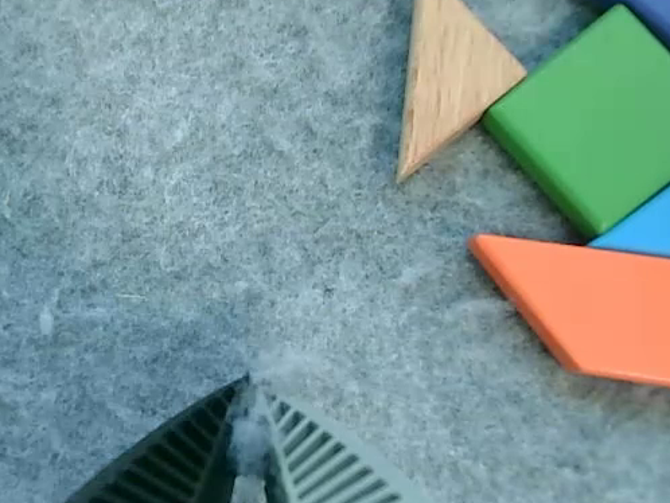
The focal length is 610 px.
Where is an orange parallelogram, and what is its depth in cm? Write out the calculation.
Pixel: (606, 310)
Opposite edges: (576, 371), (592, 249)
Span in the image = √((592 − 576)² + (371 − 249)²) = 123 px
Physical span ≈ 2.4 cm
Depth = focal length × physical span / span in the image = 610 × 2.4 / 123 = 11.9 cm
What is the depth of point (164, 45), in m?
0.143
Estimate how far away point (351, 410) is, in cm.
13.1
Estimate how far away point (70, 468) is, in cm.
13.7
